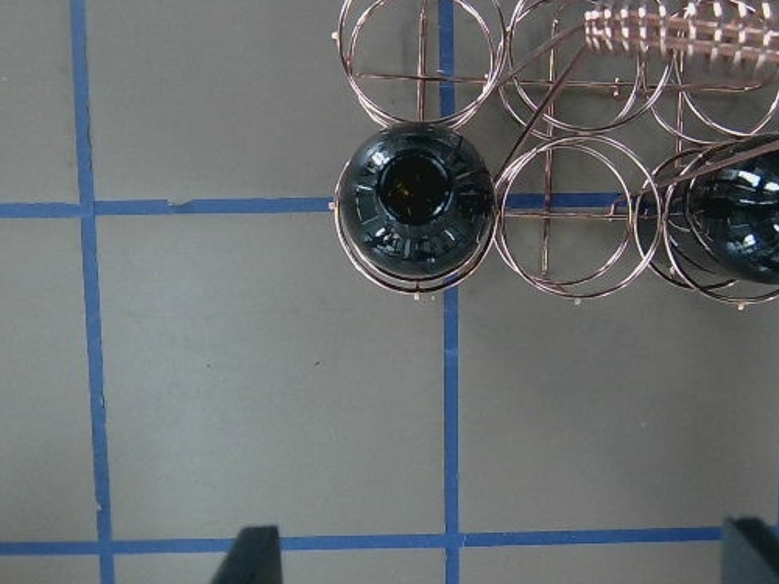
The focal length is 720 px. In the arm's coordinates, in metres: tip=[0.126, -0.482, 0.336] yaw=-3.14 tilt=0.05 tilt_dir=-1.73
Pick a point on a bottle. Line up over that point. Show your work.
Bottle: at (776, 217)
Going straight down, the gripper lands at: (458, 335)
Offset right in the picture: about 0.135 m
Offset up in the picture: about 0.075 m
Picture right, in the arm's axes = (cos(yaw), sin(yaw)) = (cos(-3.14), sin(-3.14)) = (-1.000, -0.002)
Picture up, in the arm's axes = (-sin(yaw), cos(yaw)) = (0.002, -1.000)
Move = offset right * picture right + offset up * picture up = 0.135 * (-1.000, -0.002) + 0.075 * (0.002, -1.000) = (-0.135, -0.075) m
Goal = tip + move = (0.126, -0.482) + (-0.135, -0.075) = (-0.009, -0.557) m
Distance to move = sqrt((-0.135)^2 + (-0.075)^2) = 0.154 m
Lined up already (within 0.02 m)? 0.154 >= 0.02, so no
